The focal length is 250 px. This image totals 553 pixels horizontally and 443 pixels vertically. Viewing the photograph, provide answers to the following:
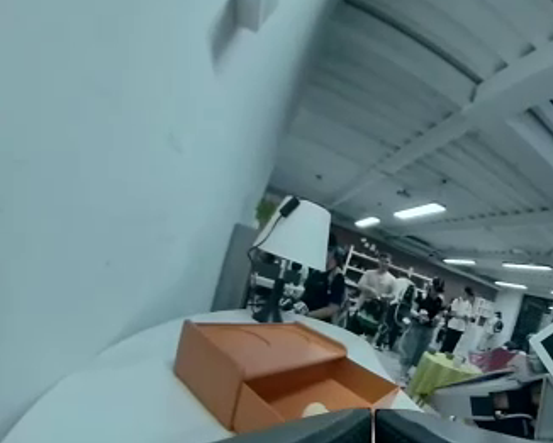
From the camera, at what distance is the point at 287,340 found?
40.2cm

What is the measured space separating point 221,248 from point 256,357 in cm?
89.7

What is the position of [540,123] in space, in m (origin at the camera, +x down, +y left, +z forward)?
(-0.968, -1.963, 1.355)

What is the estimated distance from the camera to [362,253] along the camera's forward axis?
415.7 centimetres

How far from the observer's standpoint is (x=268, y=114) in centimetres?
115.2

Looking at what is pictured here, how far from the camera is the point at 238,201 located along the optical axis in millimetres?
1252

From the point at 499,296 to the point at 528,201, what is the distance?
2.07 m

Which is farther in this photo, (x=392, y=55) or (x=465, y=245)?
(x=465, y=245)

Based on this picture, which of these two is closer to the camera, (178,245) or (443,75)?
(178,245)

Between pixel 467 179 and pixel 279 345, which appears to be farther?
pixel 467 179

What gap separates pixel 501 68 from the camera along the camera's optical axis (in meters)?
1.24

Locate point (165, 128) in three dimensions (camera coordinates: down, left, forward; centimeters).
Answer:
(-13.5, 16.2, 38.7)

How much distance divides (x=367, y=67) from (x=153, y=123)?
2.20 metres

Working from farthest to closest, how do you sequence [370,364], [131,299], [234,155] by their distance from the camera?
[234,155] > [370,364] > [131,299]

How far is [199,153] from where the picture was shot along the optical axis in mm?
562

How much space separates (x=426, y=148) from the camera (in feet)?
7.51

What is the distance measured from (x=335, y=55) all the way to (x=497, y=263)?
12.669 ft

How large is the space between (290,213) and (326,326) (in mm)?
442

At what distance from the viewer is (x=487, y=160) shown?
212.8cm

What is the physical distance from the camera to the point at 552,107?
1.29 m

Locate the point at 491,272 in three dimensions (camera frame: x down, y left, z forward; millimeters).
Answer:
(724, -3594, 3279)

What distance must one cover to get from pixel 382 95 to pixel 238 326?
2.47m

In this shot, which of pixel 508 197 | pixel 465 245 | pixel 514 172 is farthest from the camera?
pixel 465 245
